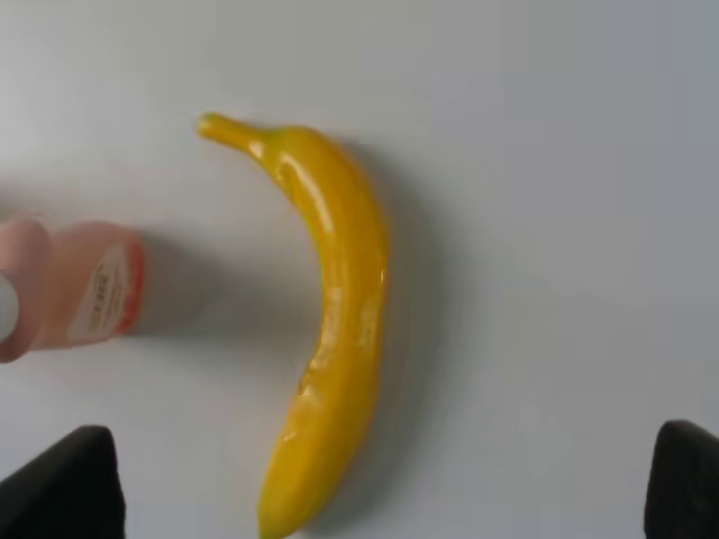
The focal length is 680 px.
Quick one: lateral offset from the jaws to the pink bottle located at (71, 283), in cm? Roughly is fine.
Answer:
Left 11 cm.
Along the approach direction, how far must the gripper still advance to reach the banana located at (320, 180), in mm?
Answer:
196 mm.
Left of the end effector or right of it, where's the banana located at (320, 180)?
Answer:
Left.
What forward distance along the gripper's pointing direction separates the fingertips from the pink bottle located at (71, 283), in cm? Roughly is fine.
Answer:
14 cm.
